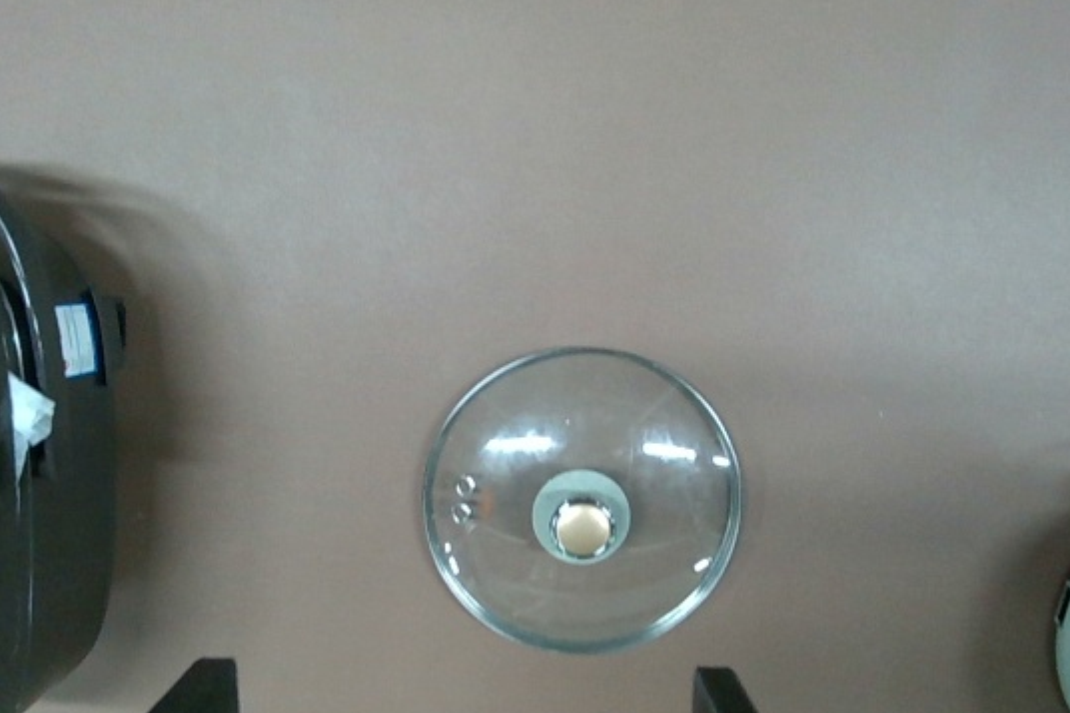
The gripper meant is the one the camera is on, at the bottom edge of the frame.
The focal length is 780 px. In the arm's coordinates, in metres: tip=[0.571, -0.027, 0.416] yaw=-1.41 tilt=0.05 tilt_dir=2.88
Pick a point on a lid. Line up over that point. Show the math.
Lid: pixel (579, 498)
Spot straight below the gripper: (514, 422)
Error right in the image ≈ 0.047 m
Error up in the image ≈ -0.049 m
Image right, in the arm's axes = (cos(yaw), sin(yaw)) = (cos(-1.41), sin(-1.41)) = (0.160, -0.987)
Image up, in the arm's axes = (-sin(yaw), cos(yaw)) = (0.987, 0.160)
Move = error right * image right + error up * image up = 0.047 * (0.160, -0.987) + (-0.049) * (0.987, 0.160) = (-0.041, -0.054) m
Goal = tip + move = (0.571, -0.027) + (-0.041, -0.054) = (0.530, -0.081) m
Length of the move = sqrt((-0.041)^2 + (-0.054)^2) = 0.068 m
Lined up before the move (within 0.02 m)? 0.068 >= 0.02, so no
